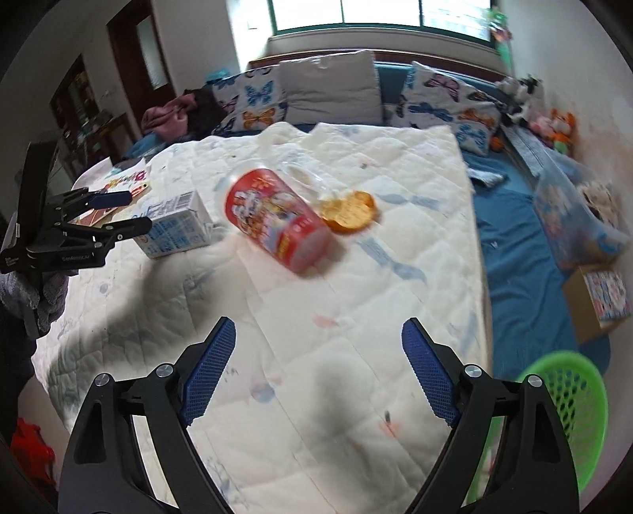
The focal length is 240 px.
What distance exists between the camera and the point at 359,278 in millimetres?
239

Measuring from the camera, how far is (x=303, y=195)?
0.330 metres

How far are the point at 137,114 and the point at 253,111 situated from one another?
1920 millimetres

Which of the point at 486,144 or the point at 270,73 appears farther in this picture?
the point at 270,73

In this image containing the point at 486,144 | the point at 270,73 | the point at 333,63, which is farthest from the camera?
the point at 270,73

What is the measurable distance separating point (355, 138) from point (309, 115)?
1.105 metres

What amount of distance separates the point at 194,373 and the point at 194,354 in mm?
11

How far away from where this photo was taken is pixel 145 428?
0.484ft

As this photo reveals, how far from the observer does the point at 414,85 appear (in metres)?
1.040

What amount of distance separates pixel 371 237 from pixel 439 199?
123mm

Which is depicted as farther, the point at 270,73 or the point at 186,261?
the point at 270,73

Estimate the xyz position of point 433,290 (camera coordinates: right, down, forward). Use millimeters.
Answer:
(112, 35, 219)

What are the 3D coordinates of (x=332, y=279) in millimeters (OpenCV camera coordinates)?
(14, 25, 242)

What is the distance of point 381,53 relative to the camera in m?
1.224

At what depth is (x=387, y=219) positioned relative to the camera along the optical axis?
11.34 inches

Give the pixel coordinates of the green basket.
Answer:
[570,419]

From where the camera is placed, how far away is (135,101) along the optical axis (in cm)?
176.9

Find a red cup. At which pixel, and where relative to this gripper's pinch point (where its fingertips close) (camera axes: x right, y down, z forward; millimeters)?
(277,218), offset (-39, -70, 91)

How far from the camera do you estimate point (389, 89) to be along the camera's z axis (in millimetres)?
1157
